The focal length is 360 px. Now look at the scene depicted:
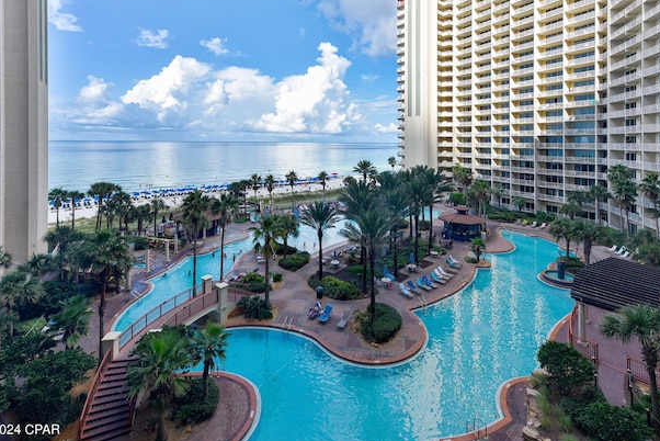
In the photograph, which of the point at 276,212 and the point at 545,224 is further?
the point at 276,212

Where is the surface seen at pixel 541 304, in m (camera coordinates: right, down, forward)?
(15.28, 6.07, 26.41)

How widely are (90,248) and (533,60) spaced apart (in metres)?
66.7

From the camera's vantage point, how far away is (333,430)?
15.0 metres

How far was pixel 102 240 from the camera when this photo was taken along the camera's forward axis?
19.4 meters

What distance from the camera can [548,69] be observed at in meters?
57.1

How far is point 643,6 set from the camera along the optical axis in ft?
131

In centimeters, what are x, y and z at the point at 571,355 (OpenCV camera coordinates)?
(939, 525, 1419)

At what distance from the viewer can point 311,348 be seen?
21.3 meters

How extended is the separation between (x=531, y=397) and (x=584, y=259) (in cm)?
2473

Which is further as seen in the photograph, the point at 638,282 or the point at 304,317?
the point at 304,317

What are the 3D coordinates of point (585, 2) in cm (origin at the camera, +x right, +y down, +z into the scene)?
(3690, -3138, 5212)

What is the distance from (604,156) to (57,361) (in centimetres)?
6243

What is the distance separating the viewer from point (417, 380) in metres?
18.0

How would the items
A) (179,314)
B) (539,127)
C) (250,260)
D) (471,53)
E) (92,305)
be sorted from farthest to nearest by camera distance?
(471,53), (539,127), (250,260), (92,305), (179,314)

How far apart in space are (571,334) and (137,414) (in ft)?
66.4

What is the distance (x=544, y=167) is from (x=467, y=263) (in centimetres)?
3445

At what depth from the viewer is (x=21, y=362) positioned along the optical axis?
587 inches

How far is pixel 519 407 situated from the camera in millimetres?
15381

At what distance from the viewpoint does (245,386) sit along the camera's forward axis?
17693 mm

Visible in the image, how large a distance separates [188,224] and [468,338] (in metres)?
23.6

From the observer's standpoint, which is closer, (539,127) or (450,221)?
(450,221)

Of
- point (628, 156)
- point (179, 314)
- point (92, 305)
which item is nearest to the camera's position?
point (179, 314)
